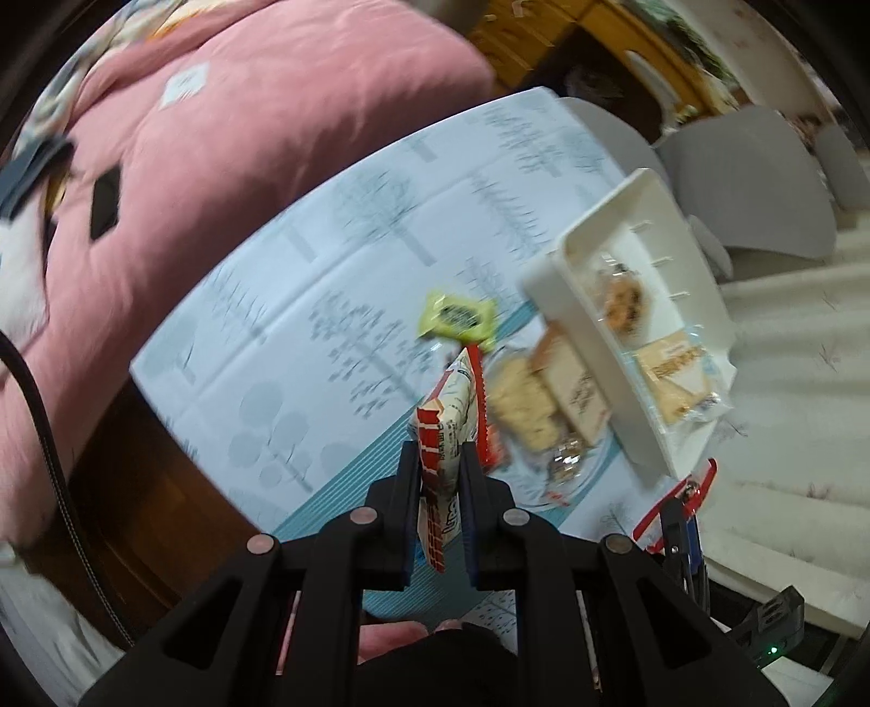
Query: When you look at this photo, can you tell me which of the two, the white storage bin or the green packet, is positioned farther away from the camera that took it?
Result: the white storage bin
Query: I'm curious how long the green packet is.
Result: 69 millimeters
Query: What would you say the width of the green packet is?
Result: 40 millimeters
